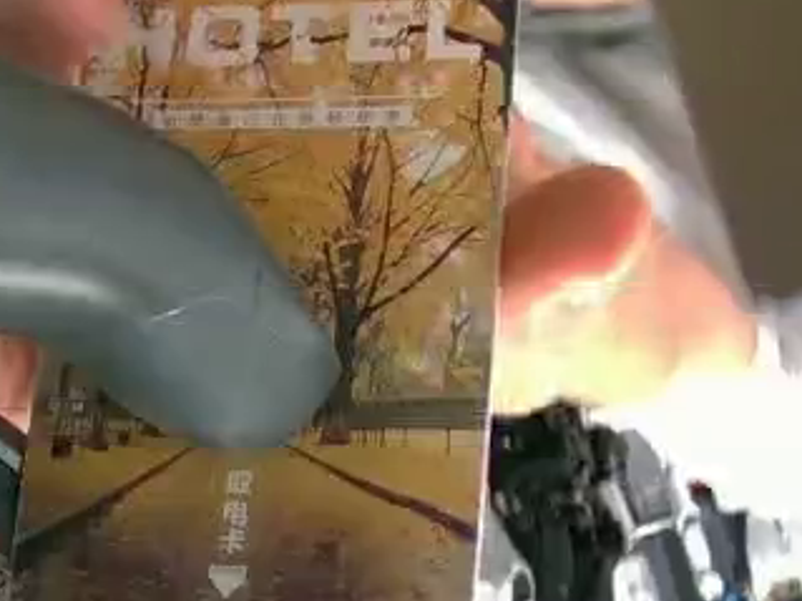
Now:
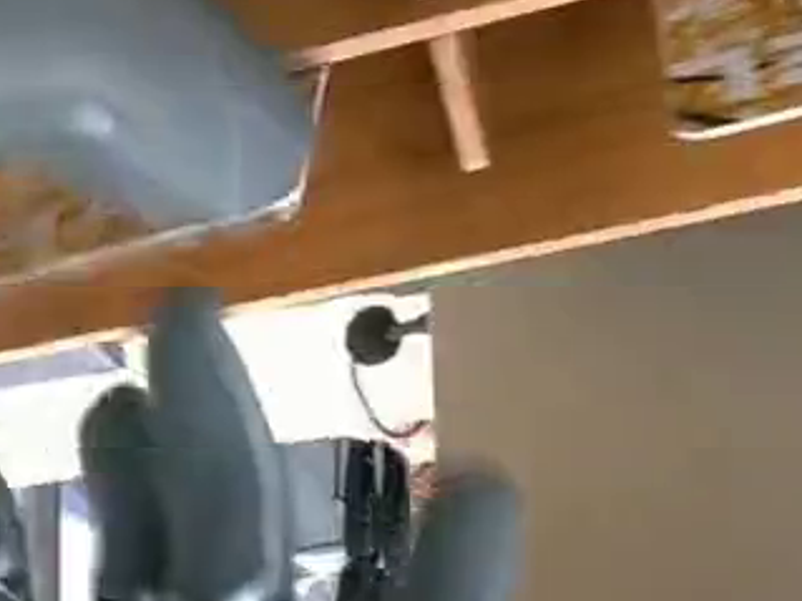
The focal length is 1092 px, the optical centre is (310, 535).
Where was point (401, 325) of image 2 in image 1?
out of view
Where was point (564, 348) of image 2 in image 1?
out of view
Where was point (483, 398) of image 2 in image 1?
out of view
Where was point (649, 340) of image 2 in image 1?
out of view
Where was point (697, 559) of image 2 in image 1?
out of view
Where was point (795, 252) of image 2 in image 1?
out of view
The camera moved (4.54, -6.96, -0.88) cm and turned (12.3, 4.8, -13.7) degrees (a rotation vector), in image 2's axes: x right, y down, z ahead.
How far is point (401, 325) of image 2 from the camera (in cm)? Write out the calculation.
Match in image 1: out of view, so can't triangulate
Estimated depth ≈ 46.1 cm
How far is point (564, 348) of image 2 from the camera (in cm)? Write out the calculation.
Match in image 1: out of view, so can't triangulate
Estimated depth ≈ 31.8 cm
